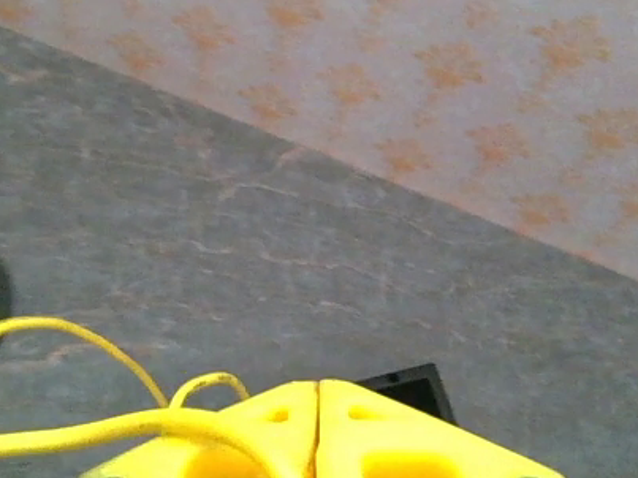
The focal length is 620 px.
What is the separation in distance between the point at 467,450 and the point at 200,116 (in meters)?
0.586

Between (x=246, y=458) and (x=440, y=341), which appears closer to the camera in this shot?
(x=246, y=458)

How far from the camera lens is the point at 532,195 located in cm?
59.2

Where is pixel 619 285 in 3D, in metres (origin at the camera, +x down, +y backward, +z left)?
(0.046, -0.626, -0.302)

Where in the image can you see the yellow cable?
(15, 442)

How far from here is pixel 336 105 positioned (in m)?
0.575

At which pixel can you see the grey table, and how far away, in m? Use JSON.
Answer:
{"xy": [284, 216], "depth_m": 0.587}

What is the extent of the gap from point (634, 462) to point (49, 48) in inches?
26.64

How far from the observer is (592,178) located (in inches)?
21.61

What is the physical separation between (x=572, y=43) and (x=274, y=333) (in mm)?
329

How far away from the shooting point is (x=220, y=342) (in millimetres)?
521

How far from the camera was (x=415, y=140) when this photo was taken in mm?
580

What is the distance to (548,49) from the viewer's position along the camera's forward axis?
455mm

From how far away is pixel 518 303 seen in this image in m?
0.593

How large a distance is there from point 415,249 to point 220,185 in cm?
19.6

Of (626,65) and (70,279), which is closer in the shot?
(626,65)

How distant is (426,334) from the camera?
56.0 centimetres

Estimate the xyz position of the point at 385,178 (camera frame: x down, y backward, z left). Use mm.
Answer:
(-63, -634, -68)

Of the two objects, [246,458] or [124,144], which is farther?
[124,144]
